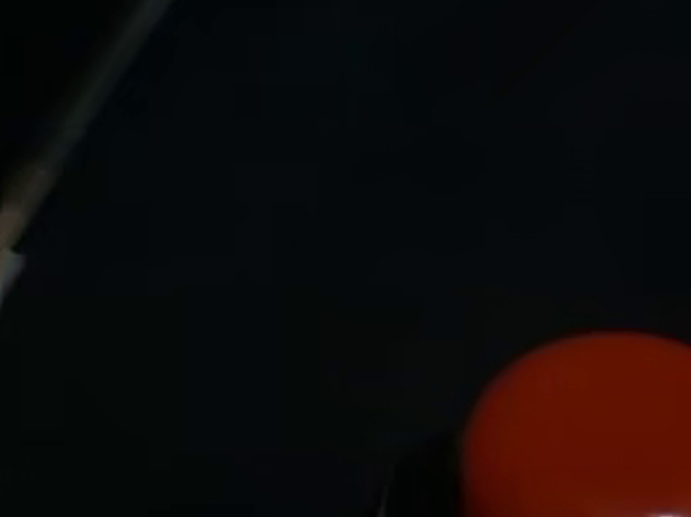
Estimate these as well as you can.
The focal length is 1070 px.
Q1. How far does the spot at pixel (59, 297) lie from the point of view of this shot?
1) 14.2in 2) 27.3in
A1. 2

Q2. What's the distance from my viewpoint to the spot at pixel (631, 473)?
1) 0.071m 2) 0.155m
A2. 1

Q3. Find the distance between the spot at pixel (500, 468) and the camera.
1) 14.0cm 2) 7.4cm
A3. 2

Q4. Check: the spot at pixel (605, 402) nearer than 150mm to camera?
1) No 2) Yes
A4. 2

